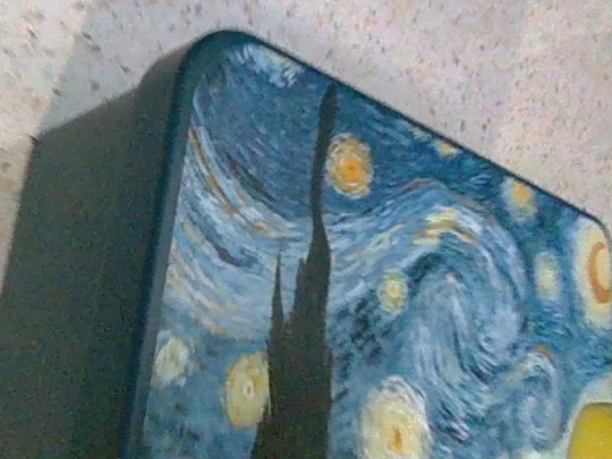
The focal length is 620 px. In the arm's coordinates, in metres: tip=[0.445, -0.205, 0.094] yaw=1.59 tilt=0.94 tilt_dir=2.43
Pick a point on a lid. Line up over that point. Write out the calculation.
Lid: pixel (383, 352)
Spot straight below the gripper: (237, 426)
Error right in the picture ≈ 0.036 m
Error up in the picture ≈ 0.010 m
Picture right, in the arm's axes = (cos(yaw), sin(yaw)) = (cos(1.59), sin(1.59)) = (-0.019, 1.000)
Picture up, in the arm's axes = (-sin(yaw), cos(yaw)) = (-1.000, -0.019)
Move = error right × picture right + error up × picture up = 0.036 × (-0.019, 1.000) + 0.010 × (-1.000, -0.019) = (-0.011, 0.036) m
Target = tip + move = (0.445, -0.205) + (-0.011, 0.036) = (0.434, -0.169) m
Length of the move = √((-0.011)² + 0.036²) = 0.038 m
Lined up before the move (within 0.02 m)? 0.038 ≥ 0.02, so no
